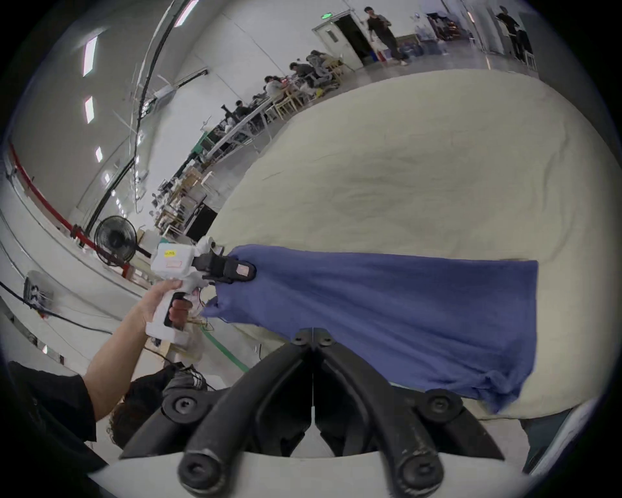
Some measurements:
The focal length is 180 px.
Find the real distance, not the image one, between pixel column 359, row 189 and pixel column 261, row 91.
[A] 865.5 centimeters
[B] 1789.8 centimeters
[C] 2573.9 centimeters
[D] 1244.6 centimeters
[A] 865.5 centimeters
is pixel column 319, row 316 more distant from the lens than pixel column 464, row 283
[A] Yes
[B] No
[A] Yes
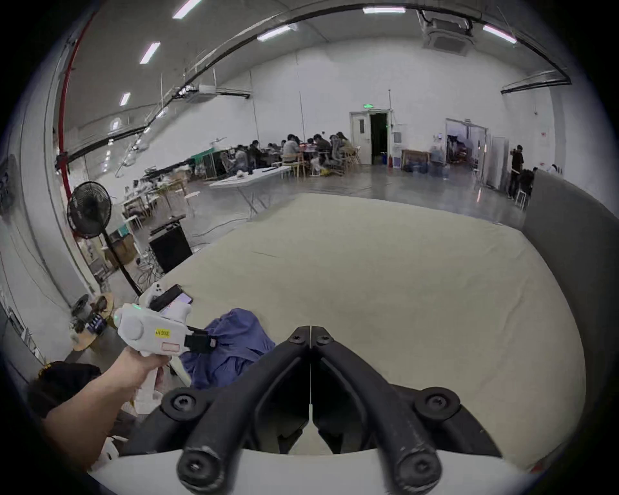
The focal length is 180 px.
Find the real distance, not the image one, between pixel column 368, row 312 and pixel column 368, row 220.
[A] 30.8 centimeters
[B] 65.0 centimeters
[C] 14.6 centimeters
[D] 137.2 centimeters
[B] 65.0 centimeters
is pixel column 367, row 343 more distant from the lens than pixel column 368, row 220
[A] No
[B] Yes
[A] No
